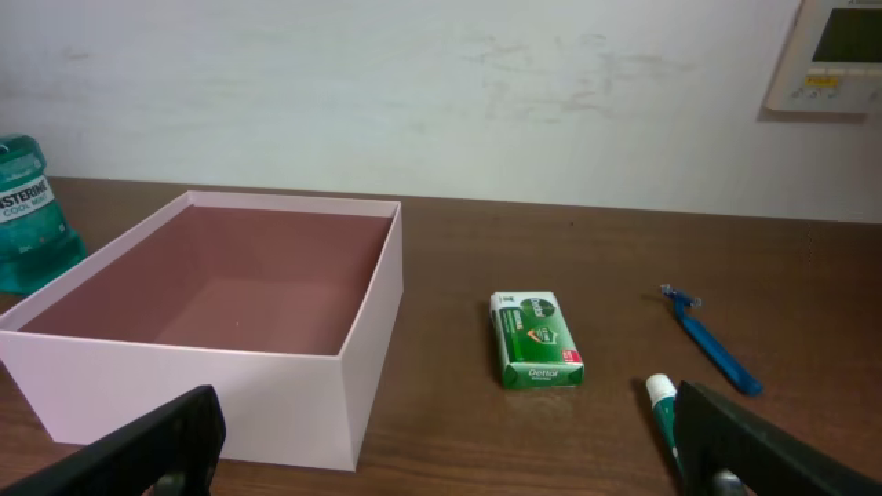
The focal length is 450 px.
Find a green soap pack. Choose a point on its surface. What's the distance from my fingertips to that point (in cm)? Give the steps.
Where the fingertips would meet: at (436, 410), depth ≈ 9.5 cm
Green soap pack: at (540, 358), depth ≈ 31.3 cm
Forward = object depth - fingertip depth = 31.3 - 9.5 = 21.8 cm
Right of the fingertips ≈ 7.3 cm
Down from the fingertips ≈ 4.4 cm
Straight-line distance = √(forward² + right² + down²) = √(21.8² + 7.3² + 4.4²) = 23.4 cm
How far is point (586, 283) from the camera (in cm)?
45.0
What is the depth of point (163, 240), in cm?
35.9
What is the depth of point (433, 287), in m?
0.437
